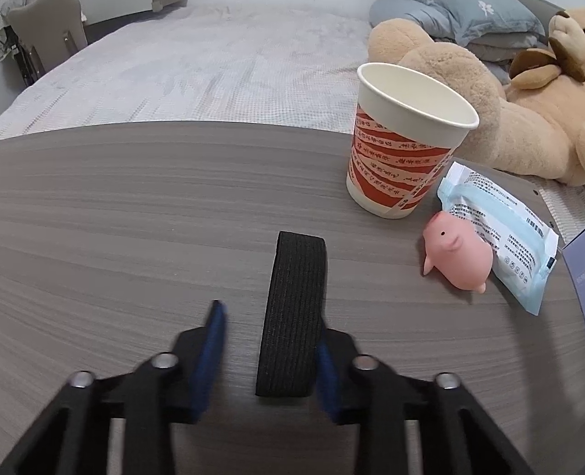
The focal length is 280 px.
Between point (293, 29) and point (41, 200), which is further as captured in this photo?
point (293, 29)

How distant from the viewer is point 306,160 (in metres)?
0.198

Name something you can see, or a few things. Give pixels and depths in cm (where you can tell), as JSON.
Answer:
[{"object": "pale blue plastic packet", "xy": [498, 229], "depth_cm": 14.3}, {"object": "red-and-white paper cup", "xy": [402, 147], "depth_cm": 12.6}, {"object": "black elastic band", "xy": [295, 314]}, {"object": "bed", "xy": [196, 65], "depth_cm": 52.8}, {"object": "large tan teddy bear", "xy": [539, 101]}, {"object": "grey wood-grain table", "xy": [82, 229], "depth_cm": 14.2}]

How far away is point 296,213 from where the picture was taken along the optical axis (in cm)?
16.8

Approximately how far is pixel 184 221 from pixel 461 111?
0.177 meters

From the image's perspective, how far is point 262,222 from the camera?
0.161 metres

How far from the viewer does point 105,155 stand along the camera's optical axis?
0.604 feet

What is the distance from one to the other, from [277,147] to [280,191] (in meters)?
0.047

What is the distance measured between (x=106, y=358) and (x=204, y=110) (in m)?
0.403

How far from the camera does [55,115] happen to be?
387mm

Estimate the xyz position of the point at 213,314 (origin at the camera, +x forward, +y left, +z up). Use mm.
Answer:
(108, 32, -32)

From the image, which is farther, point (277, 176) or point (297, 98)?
point (297, 98)

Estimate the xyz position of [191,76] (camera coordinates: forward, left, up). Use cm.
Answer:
(48.6, 20.2, 33.7)

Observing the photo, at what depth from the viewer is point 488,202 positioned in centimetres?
15.5

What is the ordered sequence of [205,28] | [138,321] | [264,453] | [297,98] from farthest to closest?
[205,28]
[297,98]
[138,321]
[264,453]

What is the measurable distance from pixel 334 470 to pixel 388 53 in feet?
2.116

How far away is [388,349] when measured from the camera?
0.125 m

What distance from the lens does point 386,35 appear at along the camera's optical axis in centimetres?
46.2
